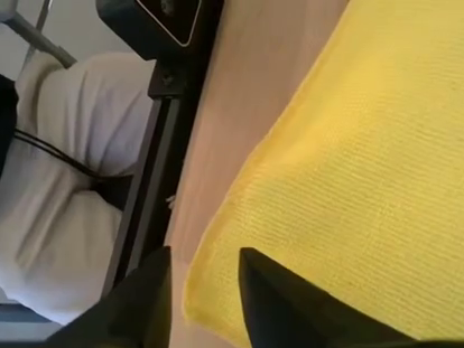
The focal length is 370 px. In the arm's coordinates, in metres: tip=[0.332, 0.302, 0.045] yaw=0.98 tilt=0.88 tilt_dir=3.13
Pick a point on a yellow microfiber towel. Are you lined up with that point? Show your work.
Yellow microfiber towel: pixel (382, 197)
Spot straight below the gripper: (272, 280)
Offset right in the picture ≈ 0.045 m
Offset up in the picture ≈ 0.025 m
Picture right, in the arm's axes = (cos(yaw), sin(yaw)) = (cos(0.98), sin(0.98)) = (0.557, 0.830)
Picture up, in the arm's axes = (-sin(yaw), cos(yaw)) = (-0.830, 0.557)
Move = offset right * picture right + offset up * picture up = 0.045 * (0.557, 0.830) + 0.025 * (-0.830, 0.557) = (0.004, 0.051) m
Goal = tip + move = (0.332, 0.302) + (0.004, 0.051) = (0.336, 0.353) m
Length of the move = sqrt(0.004^2 + 0.051^2) = 0.051 m
Lined up (within 0.02 m)? 0.051 >= 0.02, so no
